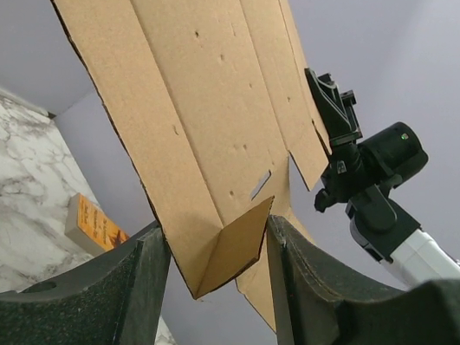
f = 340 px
Does the cardboard at (190,52) sit on the left-hand side of the gripper in this picture? True or false?
True
How far forward of the tool tip is the cardboard at (190,52), along the tool axis in centimeters? No need to be exact. Digits only.
6
